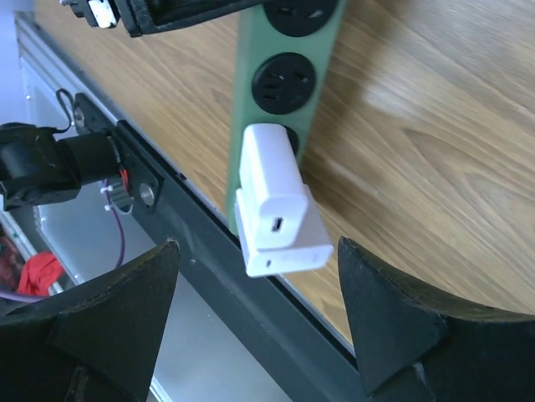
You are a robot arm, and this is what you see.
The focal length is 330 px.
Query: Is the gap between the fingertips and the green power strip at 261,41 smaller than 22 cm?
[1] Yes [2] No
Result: 1
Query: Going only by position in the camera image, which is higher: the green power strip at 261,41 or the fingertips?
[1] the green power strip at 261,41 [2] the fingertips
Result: 1
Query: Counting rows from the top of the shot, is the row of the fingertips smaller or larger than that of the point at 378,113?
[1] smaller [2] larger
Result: 2
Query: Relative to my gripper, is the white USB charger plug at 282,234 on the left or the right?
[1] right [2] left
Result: 1
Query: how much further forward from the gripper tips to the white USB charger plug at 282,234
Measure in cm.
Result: 2.1 cm
